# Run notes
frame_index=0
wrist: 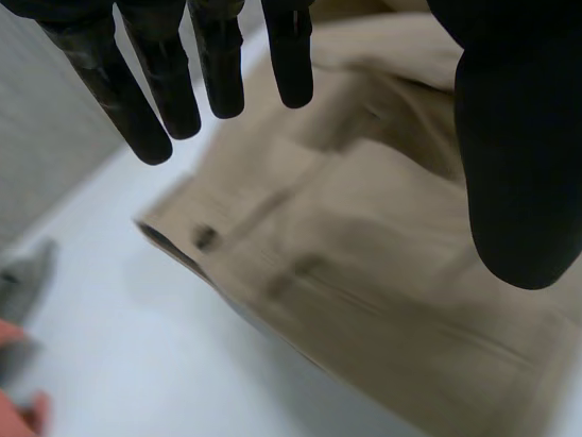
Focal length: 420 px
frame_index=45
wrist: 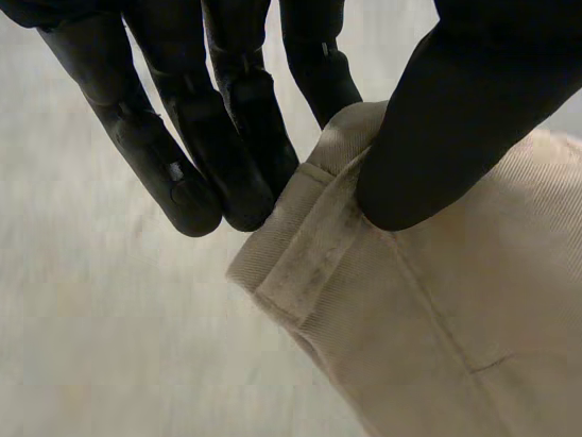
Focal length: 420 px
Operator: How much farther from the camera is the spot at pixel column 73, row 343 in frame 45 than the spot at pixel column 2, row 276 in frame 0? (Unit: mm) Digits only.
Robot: 81
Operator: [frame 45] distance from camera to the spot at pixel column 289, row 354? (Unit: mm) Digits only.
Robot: 562
